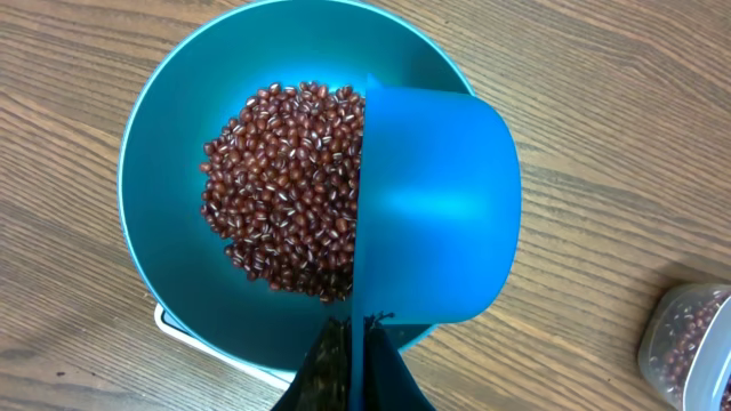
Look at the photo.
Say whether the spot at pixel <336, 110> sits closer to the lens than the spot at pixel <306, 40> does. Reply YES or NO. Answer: NO
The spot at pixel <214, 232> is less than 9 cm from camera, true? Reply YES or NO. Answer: NO
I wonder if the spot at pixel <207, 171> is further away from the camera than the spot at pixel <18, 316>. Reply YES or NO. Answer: NO
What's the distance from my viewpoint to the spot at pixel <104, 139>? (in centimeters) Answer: 25.8 cm
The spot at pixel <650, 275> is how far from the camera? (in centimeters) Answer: 26.4 cm
